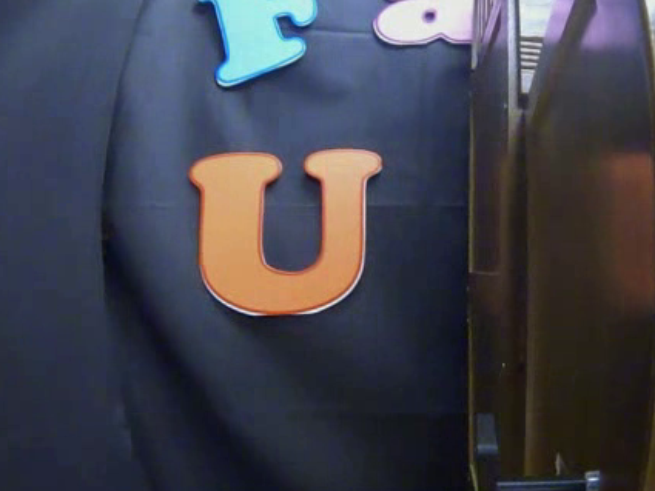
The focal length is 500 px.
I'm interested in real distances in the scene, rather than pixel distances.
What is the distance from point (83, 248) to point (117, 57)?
341mm

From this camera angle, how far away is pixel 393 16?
79.6 centimetres

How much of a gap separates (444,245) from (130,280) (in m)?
0.52

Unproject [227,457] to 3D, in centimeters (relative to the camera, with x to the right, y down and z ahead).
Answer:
(-19.6, 39.4, 76.9)

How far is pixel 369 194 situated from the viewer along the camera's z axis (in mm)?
772

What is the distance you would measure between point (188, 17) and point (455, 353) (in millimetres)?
834

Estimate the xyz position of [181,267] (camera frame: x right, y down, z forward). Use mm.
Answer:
(-242, 32, 786)

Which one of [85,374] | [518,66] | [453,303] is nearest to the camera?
[518,66]

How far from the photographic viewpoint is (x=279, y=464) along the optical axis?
0.76 m

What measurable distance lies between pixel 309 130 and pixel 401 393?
50.3 cm

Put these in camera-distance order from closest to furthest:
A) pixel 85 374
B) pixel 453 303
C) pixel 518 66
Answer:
pixel 518 66 → pixel 85 374 → pixel 453 303

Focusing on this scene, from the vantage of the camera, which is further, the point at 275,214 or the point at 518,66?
the point at 275,214

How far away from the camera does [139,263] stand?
2.561 ft

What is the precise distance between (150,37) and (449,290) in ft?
2.45

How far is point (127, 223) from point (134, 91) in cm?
25.9

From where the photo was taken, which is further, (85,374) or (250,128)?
(250,128)

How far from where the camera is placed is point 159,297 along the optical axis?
2.564ft

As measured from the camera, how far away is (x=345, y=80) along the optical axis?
0.80 metres

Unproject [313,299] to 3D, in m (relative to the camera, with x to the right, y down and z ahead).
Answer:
(-0.023, 0.093, 0.767)

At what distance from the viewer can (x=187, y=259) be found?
2.580ft

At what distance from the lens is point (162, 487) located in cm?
75.5

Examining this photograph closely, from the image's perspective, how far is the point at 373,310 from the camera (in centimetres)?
75.5

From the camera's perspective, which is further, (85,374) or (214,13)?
(214,13)
